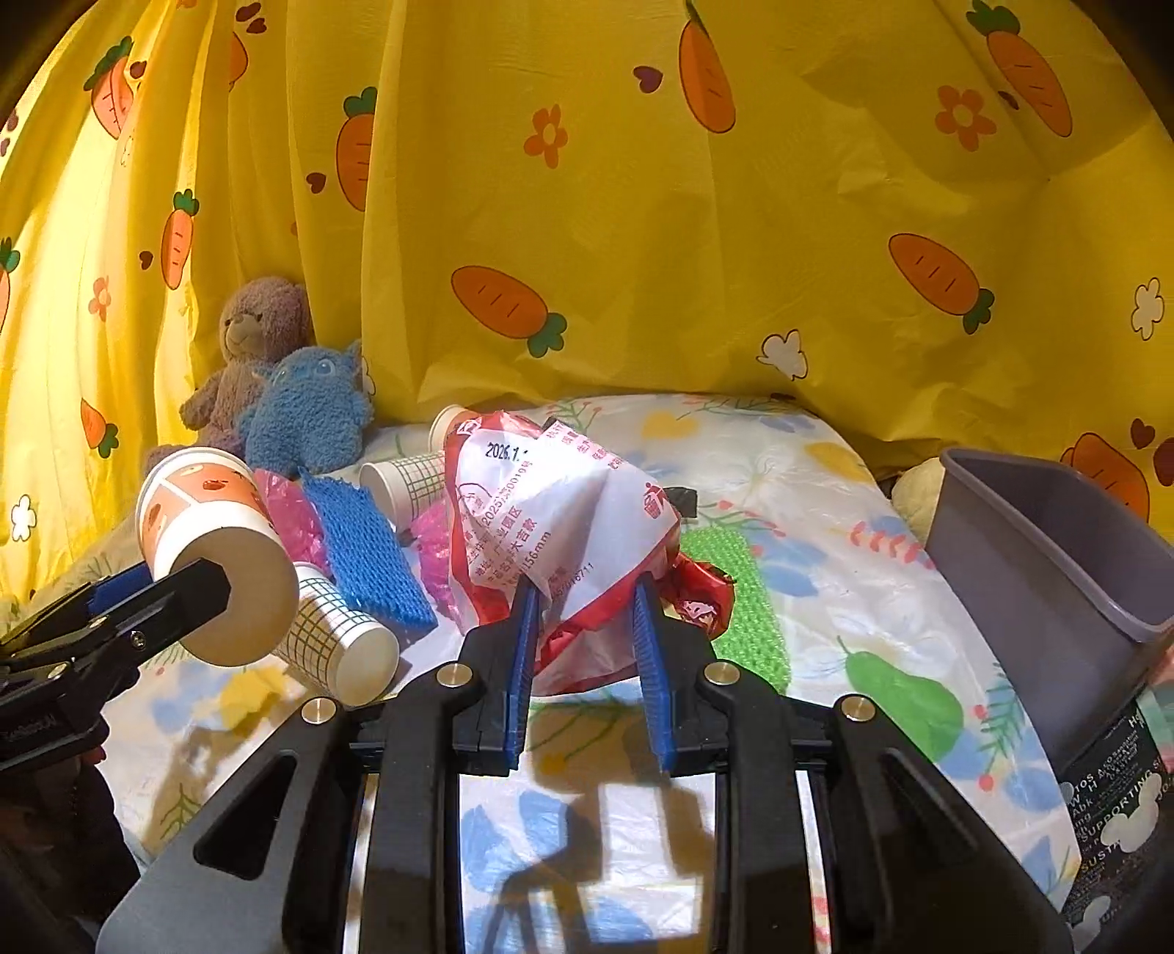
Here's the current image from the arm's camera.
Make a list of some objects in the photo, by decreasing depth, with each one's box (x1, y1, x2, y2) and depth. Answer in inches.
- brown teddy bear: [146, 277, 313, 471], 21.3 in
- blue plush toy: [237, 342, 373, 477], 19.3 in
- pink plastic package: [411, 499, 456, 620], 12.8 in
- pink plastic package: [254, 470, 332, 576], 11.5 in
- blue mesh sponge: [302, 473, 437, 630], 10.2 in
- green mesh sponge: [681, 526, 791, 693], 8.3 in

